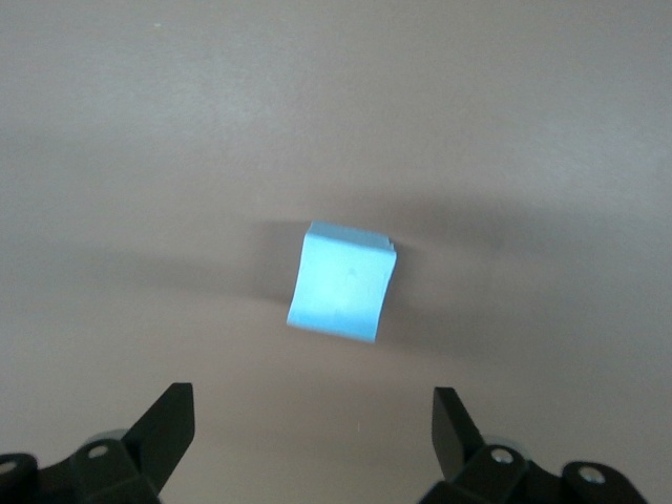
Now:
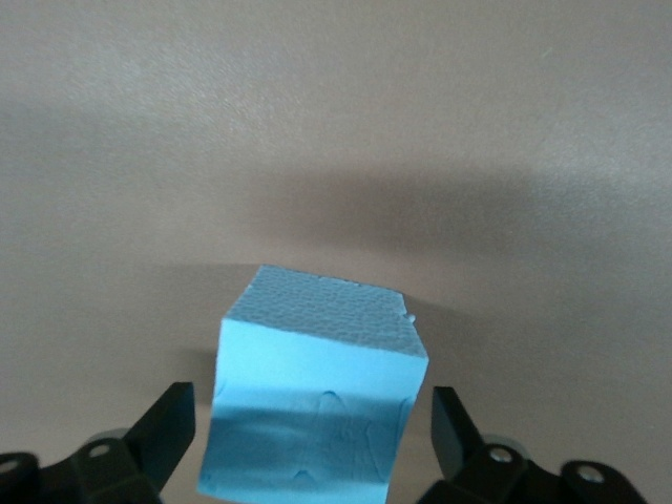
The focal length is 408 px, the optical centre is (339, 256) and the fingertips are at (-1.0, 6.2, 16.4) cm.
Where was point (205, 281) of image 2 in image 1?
[287, 231]
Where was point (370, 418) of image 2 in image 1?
[370, 283]
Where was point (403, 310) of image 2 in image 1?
[387, 240]
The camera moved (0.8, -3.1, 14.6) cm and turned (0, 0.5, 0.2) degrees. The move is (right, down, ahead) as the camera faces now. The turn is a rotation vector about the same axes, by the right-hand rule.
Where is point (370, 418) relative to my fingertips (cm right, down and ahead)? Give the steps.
In image 1: (370, 283)
Lens distortion: small
Without the rotation = (370, 283) rotated by (0, -0.5, -0.2) degrees = (367, 283)
Disparity in y = 283 − 418 = -135 px
Pixels from centre = 283 − 256 = 27 px
Depth = (focal length × move down − pixels from centre × move ahead) ÷ disparity = (408 × (-3.1) − 27 × 14.6) ÷ (-135) = (-1264.8 − 394.2) ÷ (-135) = -1659 ÷ (-135) = 12.3 cm
Right of the camera = (x − centre x) × depth ÷ focal length = (370 − 339) × 12.3 ÷ 408 = 0.9 cm
Down from the camera = (y − centre y) × depth ÷ focal length = (418 − 256) × 12.3 ÷ 408 = 4.9 cm
From the fingertips = (right, down, depth) − fingertips = (0.9, 4.9, 12.3) − (-1.0, 6.2, 16.4) = (1.9, -1.3, -4.1) cm
Between the fingers? maybe
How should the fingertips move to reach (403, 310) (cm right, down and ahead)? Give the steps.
In image 1: (387, 240)
Lens distortion: small
Without the rotation = (387, 240) rotated by (0, -0.5, -0.2) degrees = (383, 240)
Disparity in y = 240 − 310 = -70 px
Pixels from centre = 240 − 256 = -16 px
Depth = (focal length × move down − pixels from centre × move ahead) ÷ disparity = (408 × (-3.1) − (-16) × 14.6) ÷ (-70) = (-1264.8 − (-233.6)) ÷ (-70) = -1031.2 ÷ (-70) = 14.7 cm
Right of the camera = (x − centre x) × depth ÷ focal length = (403 − 339) × 14.7 ÷ 408 = 2.3 cm
Down from the camera = (y − centre y) × depth ÷ focal length = (310 − 256) × 14.7 ÷ 408 = 1.9 cm
From the fingertips = (right, down, depth) − fingertips = (2.3, 1.9, 14.7) − (-1.0, 6.2, 16.4) = (3.3, -4.3, -1.7) cm
Between the fingers? no
